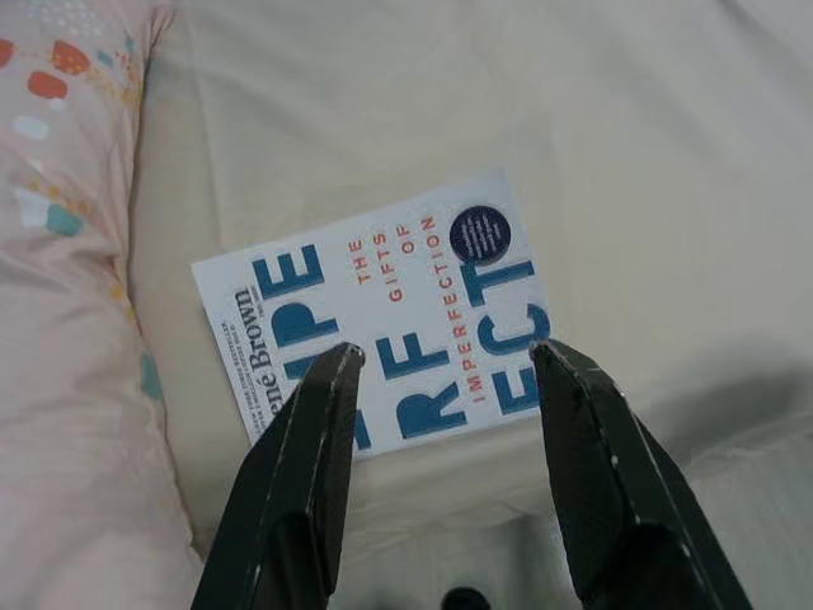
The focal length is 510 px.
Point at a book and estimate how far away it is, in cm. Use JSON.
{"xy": [427, 280], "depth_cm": 31.5}
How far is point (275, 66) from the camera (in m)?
0.477
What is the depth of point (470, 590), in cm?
69.9
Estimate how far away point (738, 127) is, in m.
0.359
